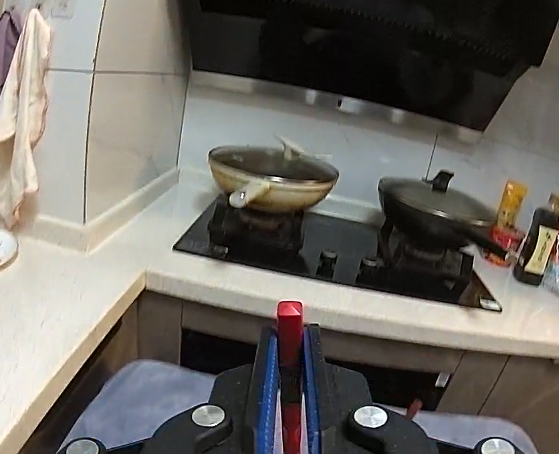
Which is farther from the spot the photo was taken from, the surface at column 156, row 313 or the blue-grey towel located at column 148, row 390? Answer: For the surface at column 156, row 313 versus the blue-grey towel located at column 148, row 390, the deeper object is the surface at column 156, row 313.
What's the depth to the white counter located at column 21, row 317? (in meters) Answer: The estimated depth of the white counter located at column 21, row 317 from the camera is 0.543 meters.
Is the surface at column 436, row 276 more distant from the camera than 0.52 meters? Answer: Yep
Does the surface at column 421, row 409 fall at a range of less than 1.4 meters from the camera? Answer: Yep
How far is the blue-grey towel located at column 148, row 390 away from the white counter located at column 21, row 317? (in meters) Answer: The direct distance between the blue-grey towel located at column 148, row 390 and the white counter located at column 21, row 317 works out to 0.234 meters.
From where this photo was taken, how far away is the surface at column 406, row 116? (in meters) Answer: The surface at column 406, row 116 lies at roughly 1.145 meters from the camera.
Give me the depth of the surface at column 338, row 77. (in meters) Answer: Seen from the camera, the surface at column 338, row 77 lies at a depth of 1.082 meters.
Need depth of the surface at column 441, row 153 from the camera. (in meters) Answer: The distance from the camera to the surface at column 441, row 153 is 1.221 meters.
